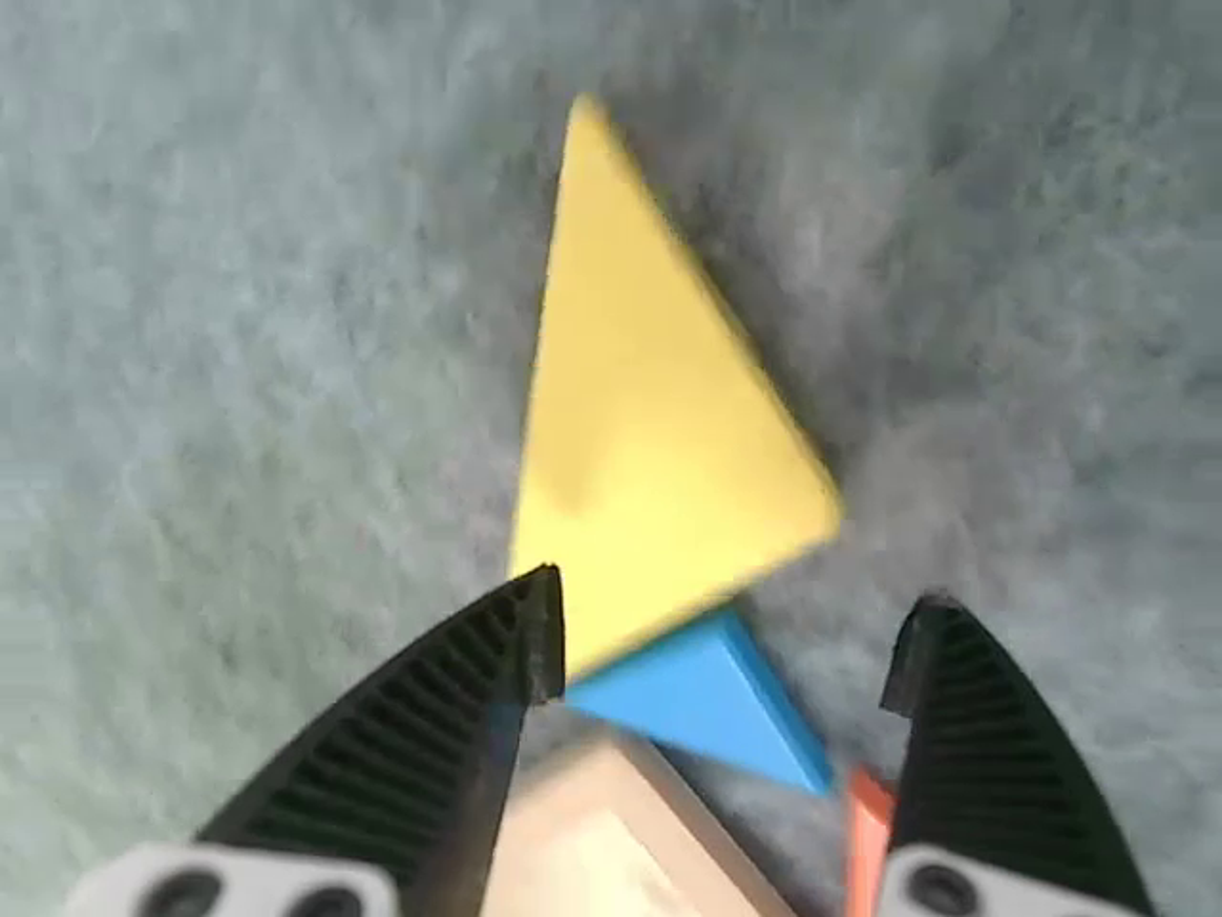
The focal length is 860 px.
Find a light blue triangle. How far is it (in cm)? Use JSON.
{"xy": [701, 692], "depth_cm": 13.9}
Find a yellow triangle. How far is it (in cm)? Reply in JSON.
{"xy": [673, 478], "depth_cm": 12.9}
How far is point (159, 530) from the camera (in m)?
0.172
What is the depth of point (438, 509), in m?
0.152
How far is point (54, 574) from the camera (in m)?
0.184
